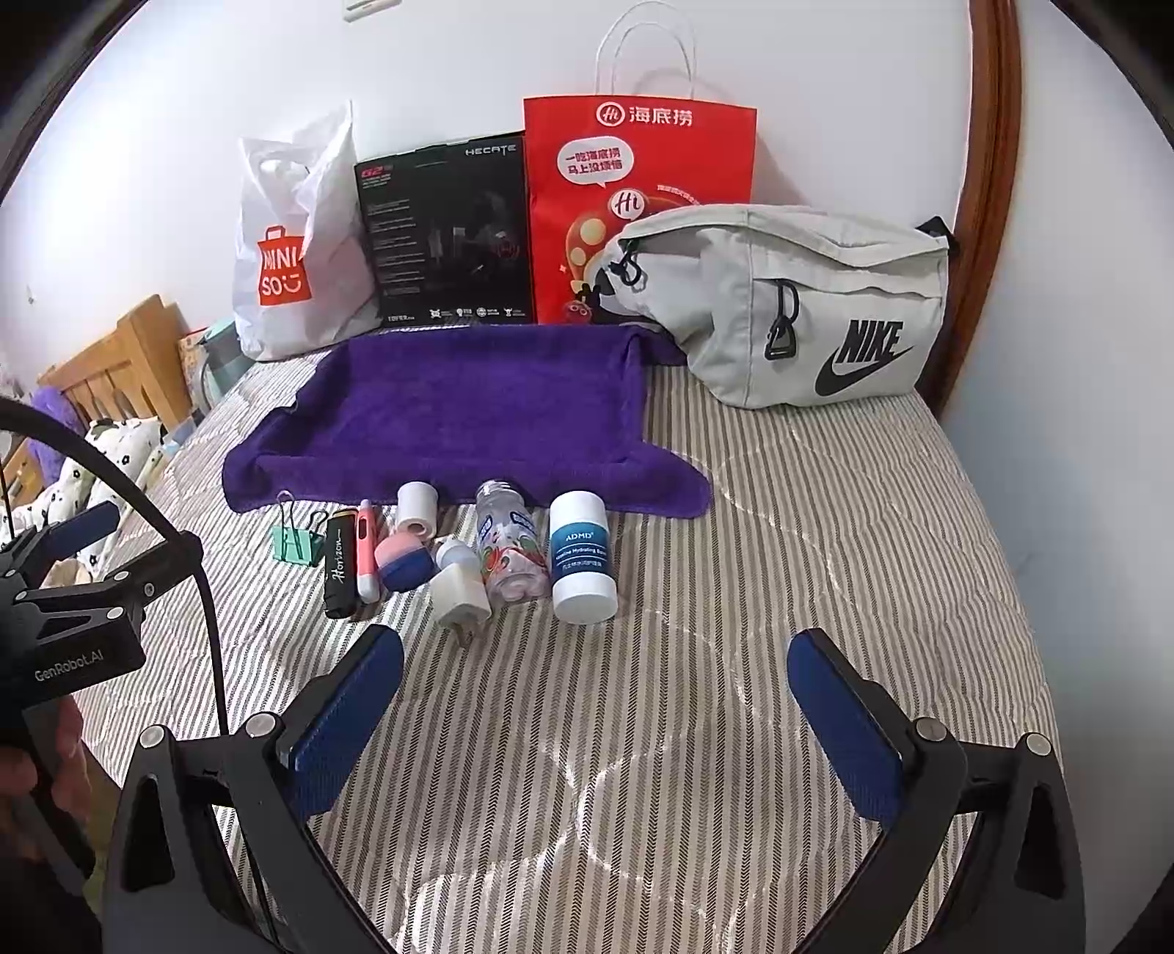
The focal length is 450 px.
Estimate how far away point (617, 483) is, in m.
0.289
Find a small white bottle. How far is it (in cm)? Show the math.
Location: (580, 548)
Edges: (575, 491), (587, 624)
Span in the image = √((587 - 575)² + (624 - 491)²) = 134 px
Actual span ≈ 8.0 cm
Distance = focal length · actual span / span in the image = 450 · 8.0 / 134 = 26.9 cm
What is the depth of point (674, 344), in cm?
41.9
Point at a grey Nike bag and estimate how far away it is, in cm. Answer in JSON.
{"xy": [784, 303], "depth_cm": 31.4}
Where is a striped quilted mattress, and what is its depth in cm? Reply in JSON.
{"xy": [629, 783], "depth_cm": 18.8}
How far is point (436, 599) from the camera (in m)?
0.239
